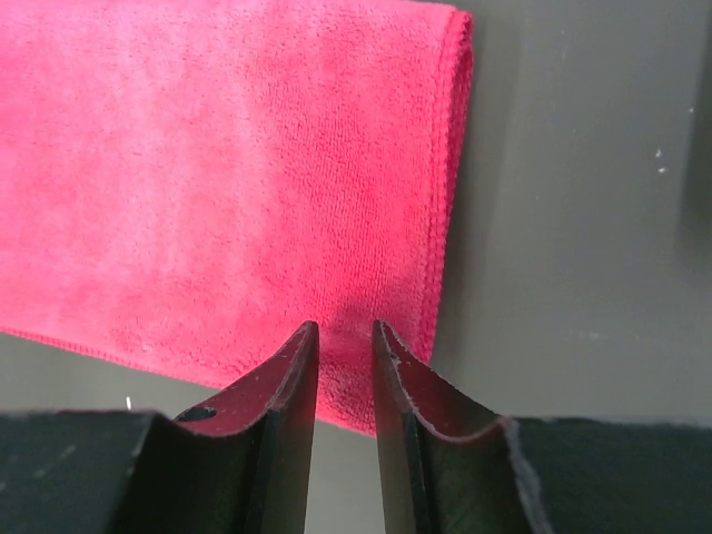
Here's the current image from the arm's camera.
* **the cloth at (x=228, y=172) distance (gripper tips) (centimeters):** 8
